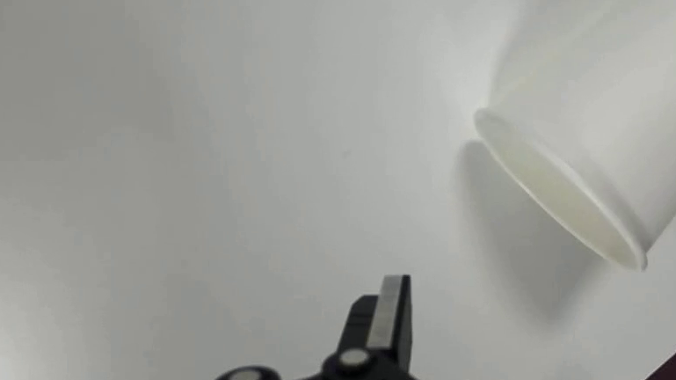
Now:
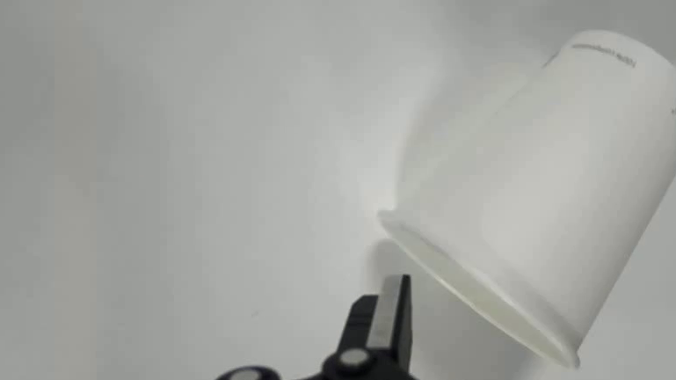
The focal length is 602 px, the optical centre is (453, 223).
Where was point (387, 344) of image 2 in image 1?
on the gripper
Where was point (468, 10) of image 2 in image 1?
out of view
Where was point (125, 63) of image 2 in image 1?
out of view
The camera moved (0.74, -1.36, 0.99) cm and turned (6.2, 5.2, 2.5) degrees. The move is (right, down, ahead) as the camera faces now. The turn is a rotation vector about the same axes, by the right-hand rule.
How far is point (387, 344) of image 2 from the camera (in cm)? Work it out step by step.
Same point in image 1: it moves with the camera, so can't triangulate
Depth ~ 12.0 cm
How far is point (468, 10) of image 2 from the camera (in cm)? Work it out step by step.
Same point in image 1: out of view, so can't triangulate
Depth ~ 20.3 cm
